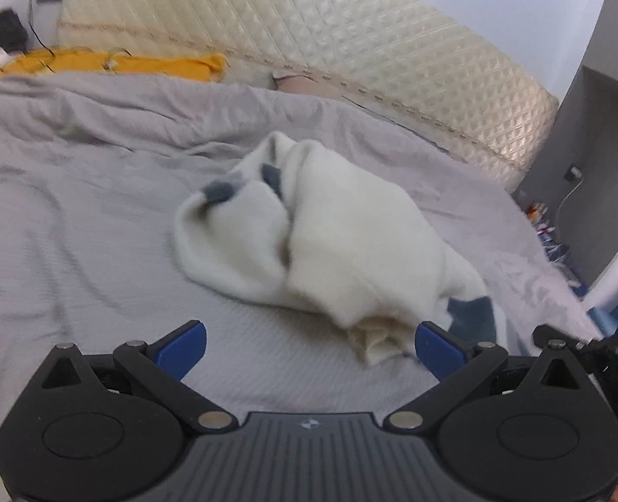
Operator: Do you have the yellow cloth in sight?
Robot: Yes.
Operator: Can you see the grey bedspread?
Robot: Yes.
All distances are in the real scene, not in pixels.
Operator: Quick check: how far is pixel (x=507, y=370) from pixel (x=270, y=176)?
Robot: 35cm.
Operator: Now find how far pixel (x=245, y=346) is from the sweater at pixel (x=334, y=241). If something is missing from the image, reply 'NOT_FOUND'.
Robot: 13cm.
Operator: Find the quilted headboard and give the pixel. If something is missing from the image, reply 'NOT_FOUND'.
Robot: (x=355, y=50)
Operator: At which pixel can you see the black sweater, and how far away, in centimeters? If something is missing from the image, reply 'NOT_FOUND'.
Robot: NOT_FOUND
